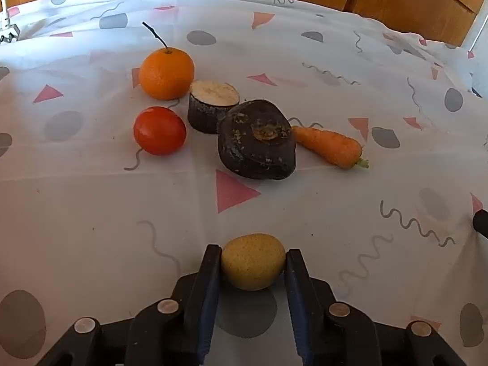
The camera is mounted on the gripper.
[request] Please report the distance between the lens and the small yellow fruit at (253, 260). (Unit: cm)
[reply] 10.2 centimeters
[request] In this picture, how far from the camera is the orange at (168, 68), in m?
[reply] 0.169 meters
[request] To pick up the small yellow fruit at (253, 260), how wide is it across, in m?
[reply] 0.025 meters
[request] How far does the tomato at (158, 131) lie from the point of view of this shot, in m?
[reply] 0.140 meters
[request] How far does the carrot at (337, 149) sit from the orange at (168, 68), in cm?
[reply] 12.4 centimeters
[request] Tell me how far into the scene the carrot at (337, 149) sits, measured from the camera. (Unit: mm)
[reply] 169 millimeters
